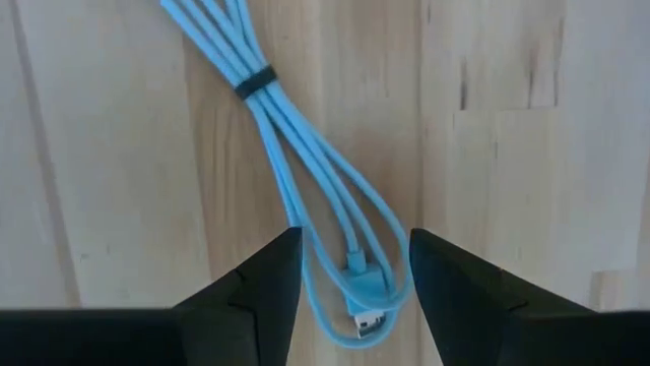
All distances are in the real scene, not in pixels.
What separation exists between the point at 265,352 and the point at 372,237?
6.2 centimetres

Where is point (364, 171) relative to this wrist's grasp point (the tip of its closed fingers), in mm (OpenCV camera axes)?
(3, -23, 8)

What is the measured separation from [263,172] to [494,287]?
0.250 ft

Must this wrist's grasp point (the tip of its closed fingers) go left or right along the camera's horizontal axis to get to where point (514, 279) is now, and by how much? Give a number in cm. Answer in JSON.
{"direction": "right", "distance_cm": 3.0}

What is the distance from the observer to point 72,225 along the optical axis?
10.7 cm

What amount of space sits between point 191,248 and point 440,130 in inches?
3.83

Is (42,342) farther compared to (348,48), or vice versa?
(348,48)

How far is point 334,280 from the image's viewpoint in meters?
0.12

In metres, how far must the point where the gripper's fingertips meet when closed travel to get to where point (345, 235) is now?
0.009

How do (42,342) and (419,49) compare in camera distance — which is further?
(419,49)

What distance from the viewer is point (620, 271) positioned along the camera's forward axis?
14.1 cm

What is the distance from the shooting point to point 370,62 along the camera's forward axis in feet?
0.36

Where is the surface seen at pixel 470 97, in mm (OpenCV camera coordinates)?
(52, -31, 118)

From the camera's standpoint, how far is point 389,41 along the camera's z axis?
4.34 inches

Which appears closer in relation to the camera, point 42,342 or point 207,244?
point 42,342

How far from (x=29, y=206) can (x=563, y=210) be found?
0.19 meters

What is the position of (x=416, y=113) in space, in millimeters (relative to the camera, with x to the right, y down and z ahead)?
(32, -25, 116)

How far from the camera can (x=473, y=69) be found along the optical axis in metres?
0.12

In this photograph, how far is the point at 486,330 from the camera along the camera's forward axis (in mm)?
64

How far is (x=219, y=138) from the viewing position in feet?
0.36

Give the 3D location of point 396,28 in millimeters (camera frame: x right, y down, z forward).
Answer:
(24, -52, 110)

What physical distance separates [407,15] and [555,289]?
0.13 m

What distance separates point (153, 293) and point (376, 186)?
0.287 ft

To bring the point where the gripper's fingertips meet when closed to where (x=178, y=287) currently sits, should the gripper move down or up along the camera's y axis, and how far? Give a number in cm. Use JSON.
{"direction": "down", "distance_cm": 1.8}

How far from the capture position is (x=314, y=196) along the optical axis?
0.383 ft
